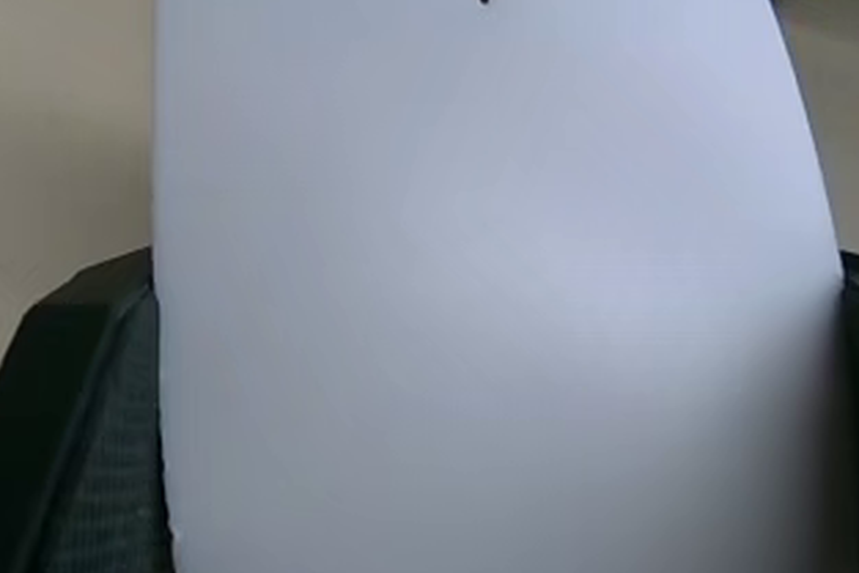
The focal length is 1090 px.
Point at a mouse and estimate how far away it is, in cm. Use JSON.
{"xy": [509, 426], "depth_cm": 7.3}
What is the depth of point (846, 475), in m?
0.08
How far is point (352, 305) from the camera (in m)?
0.07
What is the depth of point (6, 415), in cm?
6.5
